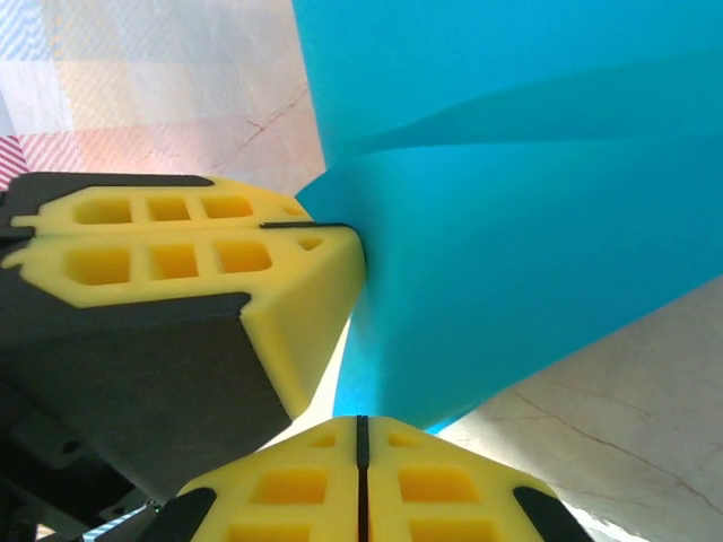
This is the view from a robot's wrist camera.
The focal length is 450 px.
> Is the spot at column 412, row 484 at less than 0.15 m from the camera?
yes
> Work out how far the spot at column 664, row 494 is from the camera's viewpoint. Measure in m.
about 0.070 m
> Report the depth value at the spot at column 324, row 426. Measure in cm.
about 8.3 cm
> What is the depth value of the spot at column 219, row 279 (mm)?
about 76 mm
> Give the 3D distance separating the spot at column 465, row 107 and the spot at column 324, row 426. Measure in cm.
about 6.2 cm
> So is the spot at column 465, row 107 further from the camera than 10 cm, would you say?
no
